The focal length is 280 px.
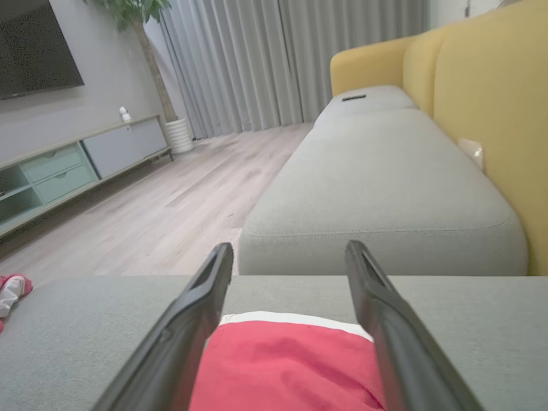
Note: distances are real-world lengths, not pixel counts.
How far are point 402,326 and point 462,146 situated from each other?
3.105 ft

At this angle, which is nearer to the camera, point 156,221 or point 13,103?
point 156,221

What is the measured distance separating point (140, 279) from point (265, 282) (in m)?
0.229

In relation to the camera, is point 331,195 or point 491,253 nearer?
point 491,253

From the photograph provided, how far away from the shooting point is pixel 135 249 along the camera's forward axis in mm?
1428

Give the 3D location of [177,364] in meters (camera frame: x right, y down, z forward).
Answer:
(-0.022, 0.037, 0.063)

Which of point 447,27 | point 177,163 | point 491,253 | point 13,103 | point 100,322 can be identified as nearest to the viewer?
point 100,322

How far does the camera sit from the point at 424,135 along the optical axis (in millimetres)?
901

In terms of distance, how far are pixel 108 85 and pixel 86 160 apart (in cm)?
107.5

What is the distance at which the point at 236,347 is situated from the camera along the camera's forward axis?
0.230m

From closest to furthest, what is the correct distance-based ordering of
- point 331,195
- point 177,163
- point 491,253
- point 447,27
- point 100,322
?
point 100,322, point 491,253, point 331,195, point 447,27, point 177,163

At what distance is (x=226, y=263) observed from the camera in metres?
0.101

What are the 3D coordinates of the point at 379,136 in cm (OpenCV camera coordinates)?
(36.3, -23.7, 97.1)

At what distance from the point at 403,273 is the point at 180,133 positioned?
3.323m

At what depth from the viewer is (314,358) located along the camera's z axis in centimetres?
19.6

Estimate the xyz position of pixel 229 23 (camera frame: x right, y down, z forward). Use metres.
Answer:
(-0.510, -2.107, 3.429)

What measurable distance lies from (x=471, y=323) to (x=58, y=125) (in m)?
3.022

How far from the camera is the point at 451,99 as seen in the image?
0.997 m

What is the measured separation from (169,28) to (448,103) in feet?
12.028

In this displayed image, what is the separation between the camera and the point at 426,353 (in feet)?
0.192

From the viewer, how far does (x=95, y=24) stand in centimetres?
276.1

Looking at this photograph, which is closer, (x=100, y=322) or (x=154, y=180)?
(x=100, y=322)

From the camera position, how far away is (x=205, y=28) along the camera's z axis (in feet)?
11.528
